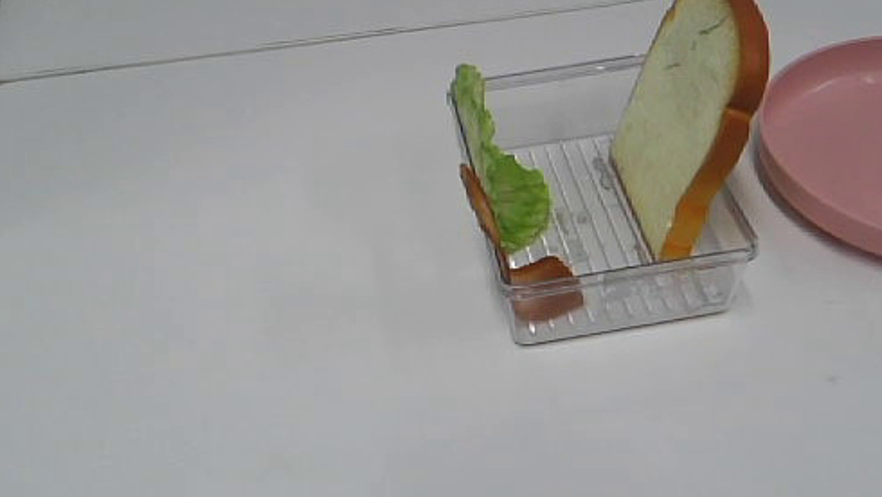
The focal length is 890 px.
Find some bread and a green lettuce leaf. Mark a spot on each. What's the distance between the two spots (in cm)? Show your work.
Bread: pixel (684, 126), depth ≈ 47.5 cm
Green lettuce leaf: pixel (515, 188), depth ≈ 54.7 cm
Difference in the image plane ≈ 8.9 cm
Depth difference = 54.7 − 47.5 = 7.2 cm
Straight-line distance = √(difference in the image plane² + depth difference²) = √(8.9² + 7.2²) = 11.4 cm
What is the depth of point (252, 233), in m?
0.545
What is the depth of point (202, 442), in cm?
44.3
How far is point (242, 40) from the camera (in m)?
0.692
